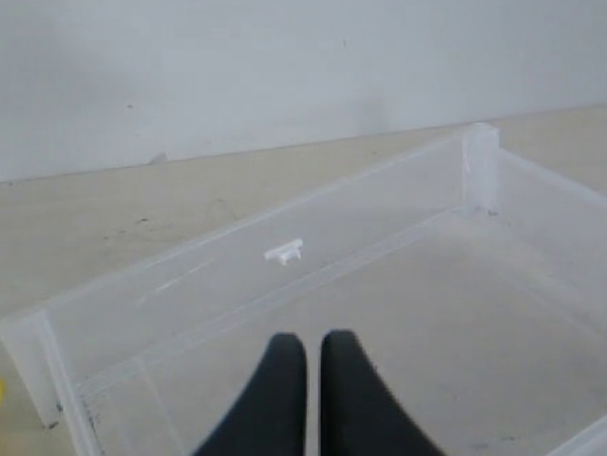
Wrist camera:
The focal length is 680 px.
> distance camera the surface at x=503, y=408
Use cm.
36.4 cm.
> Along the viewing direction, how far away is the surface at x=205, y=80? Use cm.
66.8 cm.
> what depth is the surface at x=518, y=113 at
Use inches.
26.6 in.
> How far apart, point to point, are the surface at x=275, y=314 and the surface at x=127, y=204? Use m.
0.249 m.
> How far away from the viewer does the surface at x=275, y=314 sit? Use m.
0.461 m.
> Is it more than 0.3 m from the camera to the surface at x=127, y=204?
Yes.
